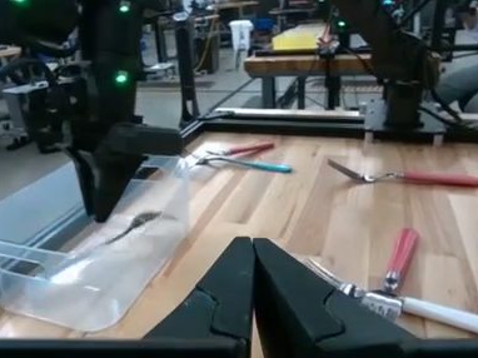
Left of the end effector or right of it, where's the handle at pixel (467, 321)?
right

The handle at pixel (467, 321): still ahead of the fingertips after they advance 4 inches in the direction they face?
yes

Wrist camera view: which way, up or down, to aim the gripper at the handle at pixel (467, 321)?
down

